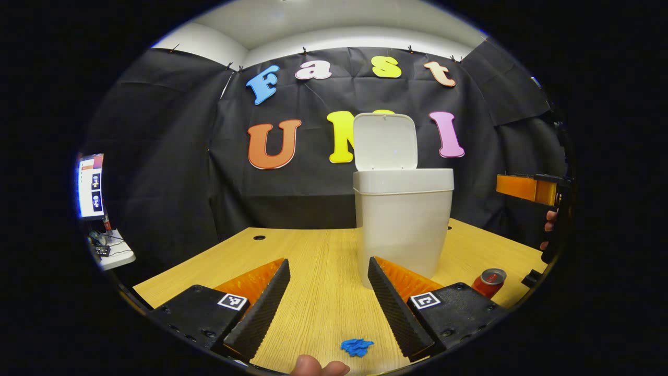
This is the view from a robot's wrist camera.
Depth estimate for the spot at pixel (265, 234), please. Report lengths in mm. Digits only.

630

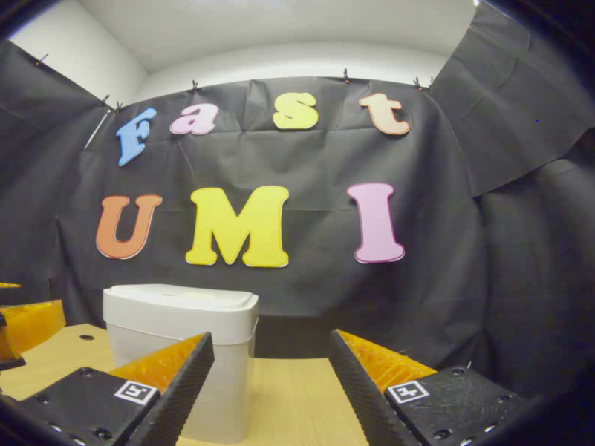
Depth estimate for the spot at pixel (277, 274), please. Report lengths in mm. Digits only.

716

